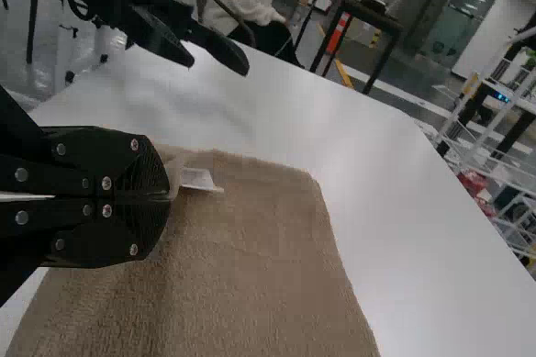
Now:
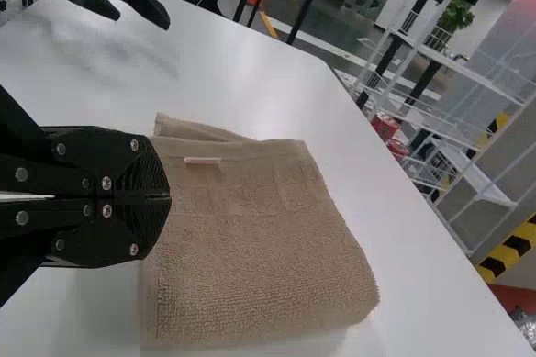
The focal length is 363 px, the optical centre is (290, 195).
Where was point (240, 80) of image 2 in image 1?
[318, 138]
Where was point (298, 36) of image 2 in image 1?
[374, 84]
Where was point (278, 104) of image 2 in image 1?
[362, 167]
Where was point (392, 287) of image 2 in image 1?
out of view
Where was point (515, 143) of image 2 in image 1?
out of view
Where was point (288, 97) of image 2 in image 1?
[373, 159]
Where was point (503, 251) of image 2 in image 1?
out of view
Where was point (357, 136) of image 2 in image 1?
[456, 209]
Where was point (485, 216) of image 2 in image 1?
out of view
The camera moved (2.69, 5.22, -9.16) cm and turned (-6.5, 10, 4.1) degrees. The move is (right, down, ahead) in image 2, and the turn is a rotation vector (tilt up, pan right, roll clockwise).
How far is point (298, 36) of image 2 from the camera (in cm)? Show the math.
In image 1: (374, 84)
Lens distortion: small
With the camera's turn undone = (374, 84) rotated by (6.5, -10, -4.1) degrees = (302, 37)
Shift in x = 302 - 298 = 4 px, too small to triangulate
Depth: about 533.5 cm
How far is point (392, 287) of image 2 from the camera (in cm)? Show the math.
In image 1: out of view, so can't triangulate
Depth: about 37.0 cm
